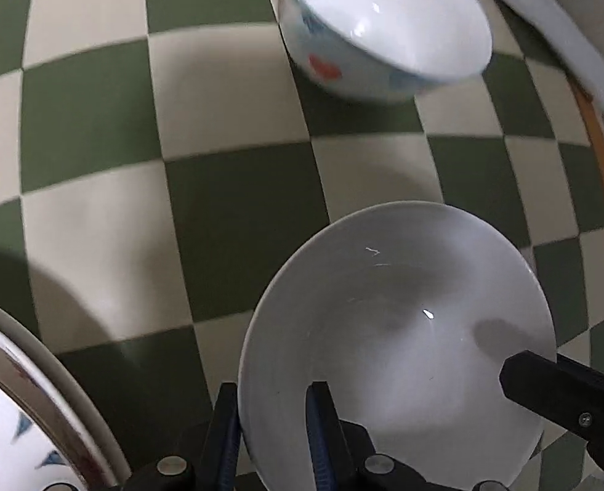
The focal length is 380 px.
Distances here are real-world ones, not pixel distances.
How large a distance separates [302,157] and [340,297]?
0.09 meters

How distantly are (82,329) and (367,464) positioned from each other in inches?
5.65

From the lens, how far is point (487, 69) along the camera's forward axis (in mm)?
250

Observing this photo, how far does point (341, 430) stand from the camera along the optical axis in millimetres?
81

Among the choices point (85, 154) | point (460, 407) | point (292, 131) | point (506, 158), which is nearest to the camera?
point (460, 407)

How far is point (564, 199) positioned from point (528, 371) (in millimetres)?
216

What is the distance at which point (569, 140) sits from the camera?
27.2 cm

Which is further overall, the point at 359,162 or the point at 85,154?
the point at 359,162

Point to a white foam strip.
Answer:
(545, 18)

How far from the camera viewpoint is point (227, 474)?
71 millimetres

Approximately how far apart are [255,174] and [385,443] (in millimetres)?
139

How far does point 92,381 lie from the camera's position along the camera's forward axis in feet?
0.49

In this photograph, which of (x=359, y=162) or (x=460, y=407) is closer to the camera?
(x=460, y=407)

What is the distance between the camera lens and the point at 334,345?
143 millimetres

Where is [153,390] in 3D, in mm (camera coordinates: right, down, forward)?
(-69, 67, 157)

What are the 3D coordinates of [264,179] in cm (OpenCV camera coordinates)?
(-1.8, -3.3, 18.7)

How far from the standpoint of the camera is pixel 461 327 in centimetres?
14.1

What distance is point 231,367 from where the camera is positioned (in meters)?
0.17
